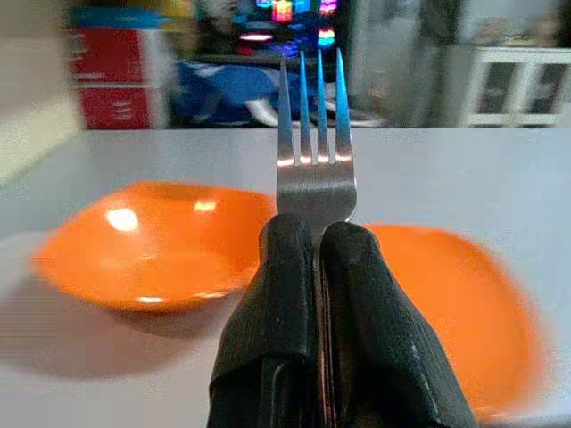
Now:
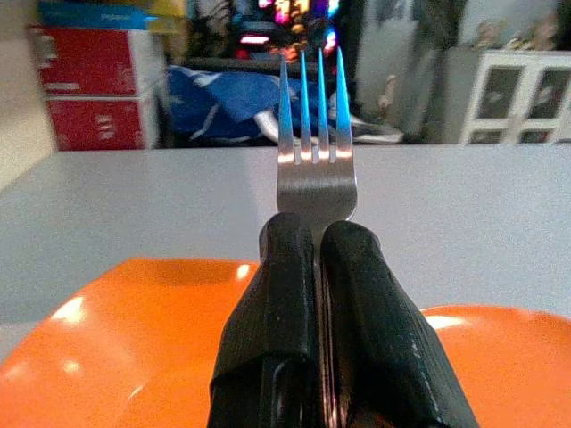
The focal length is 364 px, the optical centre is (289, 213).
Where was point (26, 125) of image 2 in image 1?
[59, 107]
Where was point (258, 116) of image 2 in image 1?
[255, 103]
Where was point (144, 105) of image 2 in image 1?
[157, 92]
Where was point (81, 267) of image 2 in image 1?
hidden
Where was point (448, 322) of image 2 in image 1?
hidden
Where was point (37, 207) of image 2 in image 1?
[69, 168]
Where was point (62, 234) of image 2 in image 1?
[89, 185]
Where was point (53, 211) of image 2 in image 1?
[81, 171]
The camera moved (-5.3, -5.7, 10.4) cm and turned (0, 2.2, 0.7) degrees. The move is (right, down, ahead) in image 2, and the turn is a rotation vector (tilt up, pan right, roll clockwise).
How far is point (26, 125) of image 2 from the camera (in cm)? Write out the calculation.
In image 1: (59, 107)
Lens distortion: small
Corrected for the turn = (59, 107) rotated by (0, -2.2, -0.7) degrees = (38, 107)
Parallax in y = 107 − 125 = -18 px
Pixels from centre = 107 − 213 = -106 px
Depth = (focal length × move down − pixels from centre × move ahead) / parallax = (364 × (-5.7) − (-106) × 10.4) / (-18) = (-2074.8 − (-1102.4)) / (-18) = -972.4 / (-18) = 54.0 cm
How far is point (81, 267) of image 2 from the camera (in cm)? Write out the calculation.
In image 1: hidden, so can't triangulate
Depth by eye ≈ 33.4 cm
